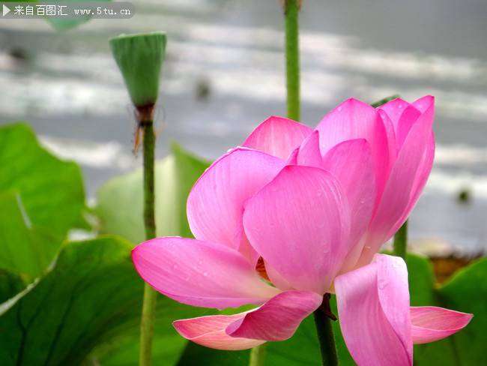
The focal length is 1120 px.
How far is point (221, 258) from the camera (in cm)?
63.3
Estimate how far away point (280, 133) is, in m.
0.685
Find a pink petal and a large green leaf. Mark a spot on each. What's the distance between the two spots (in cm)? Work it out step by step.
Pink petal: at (403, 185), depth ≈ 63.8 cm
Large green leaf: at (167, 199), depth ≈ 131.4 cm
Difference across the image ≈ 18.1 cm
Depth difference = 131.4 - 63.8 = 67.6 cm
Total distance = √(difference across the image² + depth difference²) = √(18.1² + 67.6²) = 70.0 cm
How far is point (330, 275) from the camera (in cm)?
62.6
